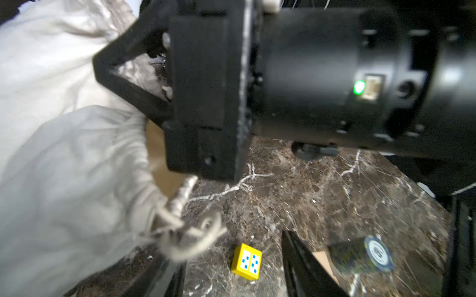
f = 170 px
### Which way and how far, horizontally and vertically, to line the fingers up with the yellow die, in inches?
0.6 inches right, 5.2 inches down

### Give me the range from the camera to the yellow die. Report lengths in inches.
about 8.3 inches

